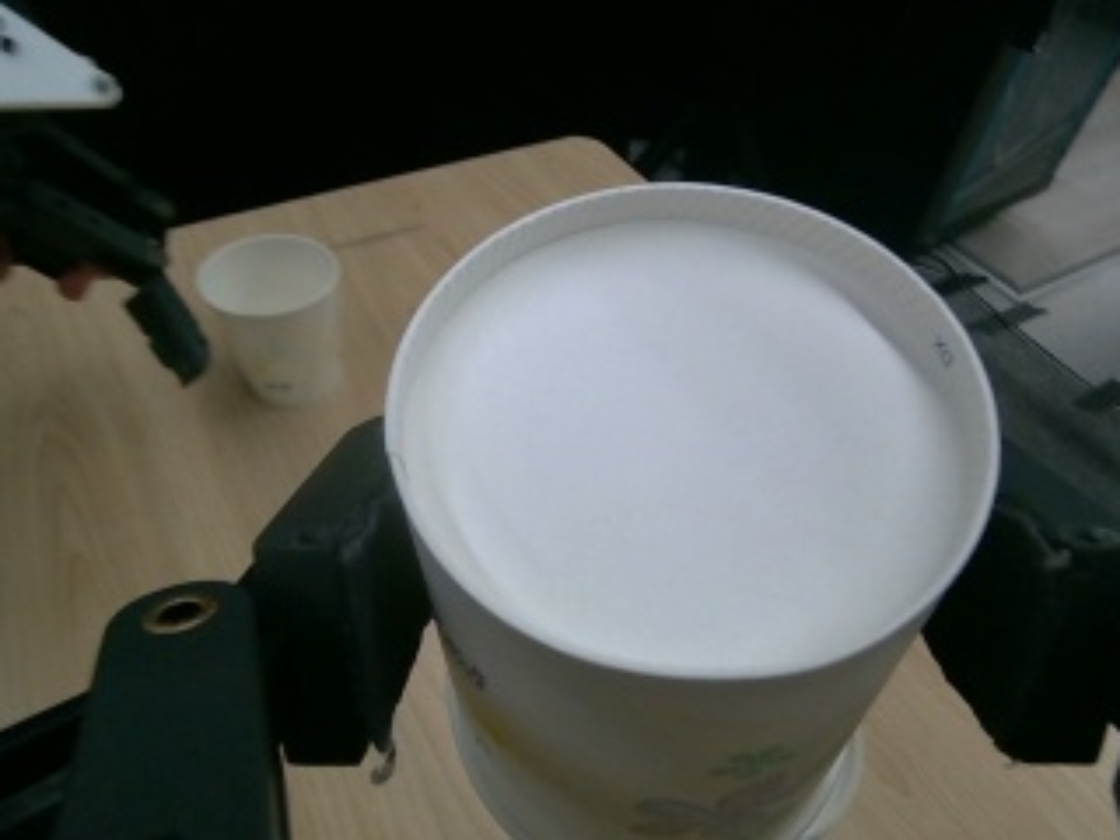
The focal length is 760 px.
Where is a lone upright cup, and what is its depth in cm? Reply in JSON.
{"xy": [274, 316], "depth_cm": 39.5}
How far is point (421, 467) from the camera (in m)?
0.07
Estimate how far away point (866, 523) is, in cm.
7.1
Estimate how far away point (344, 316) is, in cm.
51.0
